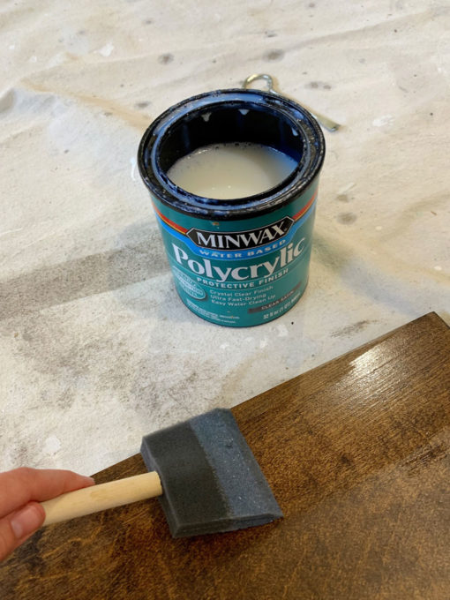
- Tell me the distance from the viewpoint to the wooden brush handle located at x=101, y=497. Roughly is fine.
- Around 0.47 m.
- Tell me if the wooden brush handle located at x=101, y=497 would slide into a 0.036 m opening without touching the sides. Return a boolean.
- True
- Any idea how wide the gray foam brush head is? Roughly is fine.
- Around 0.08 m.
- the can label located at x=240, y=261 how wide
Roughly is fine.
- Around 0.10 m.
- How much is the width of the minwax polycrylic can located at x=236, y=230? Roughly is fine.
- Around 0.11 m.
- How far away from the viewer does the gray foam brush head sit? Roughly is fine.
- Around 0.50 m.
